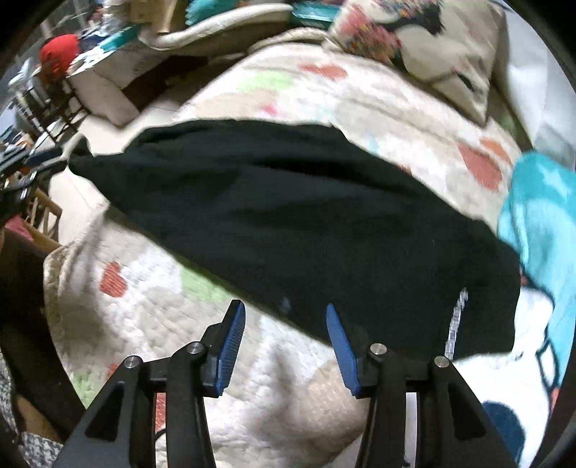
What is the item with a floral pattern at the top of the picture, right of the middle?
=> It is a light-coloured cushion or pillow with a floral pattern.
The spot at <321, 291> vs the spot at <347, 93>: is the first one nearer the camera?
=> yes
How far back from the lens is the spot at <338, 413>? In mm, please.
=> 143
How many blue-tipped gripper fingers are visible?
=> Two blue-tipped fingers.
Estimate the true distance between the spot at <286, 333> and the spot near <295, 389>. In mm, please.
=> 49
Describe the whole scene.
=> A dark garment is spread across a pale, patterned fabric surface, with a cushion and other fabrics around it. A black gripper with blue-tipped fingers reaches in from the bottom. Another dark device is at the left edge, near one end of the garment, and part of a pale floor shows at the upper left.
